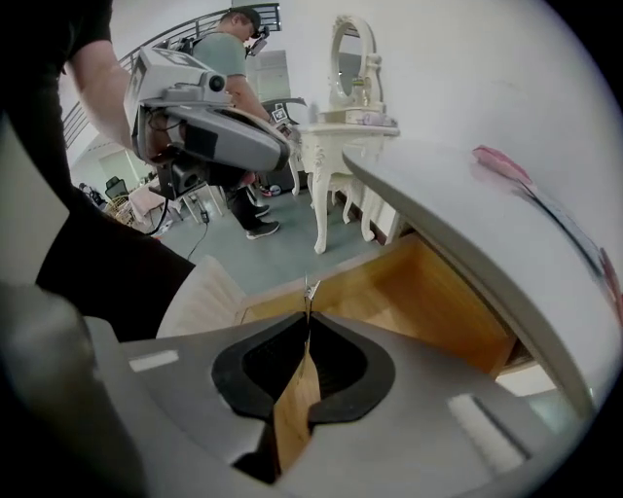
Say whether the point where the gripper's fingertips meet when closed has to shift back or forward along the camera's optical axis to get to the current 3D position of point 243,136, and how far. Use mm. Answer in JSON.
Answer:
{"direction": "back", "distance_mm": 20}

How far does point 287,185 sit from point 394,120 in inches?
58.18

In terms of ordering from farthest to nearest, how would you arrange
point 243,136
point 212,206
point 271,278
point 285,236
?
1. point 212,206
2. point 285,236
3. point 271,278
4. point 243,136

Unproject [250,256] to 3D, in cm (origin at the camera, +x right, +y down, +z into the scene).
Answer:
(-47.7, 8.0, 109.8)

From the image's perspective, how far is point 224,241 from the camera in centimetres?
126.7

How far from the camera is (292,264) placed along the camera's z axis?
1.004 metres

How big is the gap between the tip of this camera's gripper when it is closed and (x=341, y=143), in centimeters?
72.7

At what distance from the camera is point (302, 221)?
1354 millimetres

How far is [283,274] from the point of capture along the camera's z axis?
0.948 meters

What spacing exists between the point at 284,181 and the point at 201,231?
1199 millimetres

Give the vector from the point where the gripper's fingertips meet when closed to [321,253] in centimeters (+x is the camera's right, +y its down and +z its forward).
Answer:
(7.8, -0.1, 93.8)

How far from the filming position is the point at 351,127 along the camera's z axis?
0.540 metres

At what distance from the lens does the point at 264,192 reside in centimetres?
174.7

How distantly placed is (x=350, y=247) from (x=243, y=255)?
0.835m

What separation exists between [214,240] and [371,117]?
5.114ft

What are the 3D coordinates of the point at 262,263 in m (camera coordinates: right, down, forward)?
(-0.360, 0.124, 1.036)

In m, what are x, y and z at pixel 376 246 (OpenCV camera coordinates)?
(0.475, 0.004, 1.033)

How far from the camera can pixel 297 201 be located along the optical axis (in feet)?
5.315

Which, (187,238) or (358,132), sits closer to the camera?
(358,132)

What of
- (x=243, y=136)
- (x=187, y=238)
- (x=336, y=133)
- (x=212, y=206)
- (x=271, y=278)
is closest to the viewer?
(x=243, y=136)

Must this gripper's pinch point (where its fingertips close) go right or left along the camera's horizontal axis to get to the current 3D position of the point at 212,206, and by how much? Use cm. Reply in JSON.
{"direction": "left", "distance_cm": 142.9}

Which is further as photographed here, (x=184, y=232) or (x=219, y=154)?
(x=184, y=232)

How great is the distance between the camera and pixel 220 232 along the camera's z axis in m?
1.380

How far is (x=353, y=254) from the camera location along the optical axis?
1010 millimetres

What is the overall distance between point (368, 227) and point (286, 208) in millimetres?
897

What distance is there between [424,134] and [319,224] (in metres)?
0.728

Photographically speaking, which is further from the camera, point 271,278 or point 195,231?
point 195,231
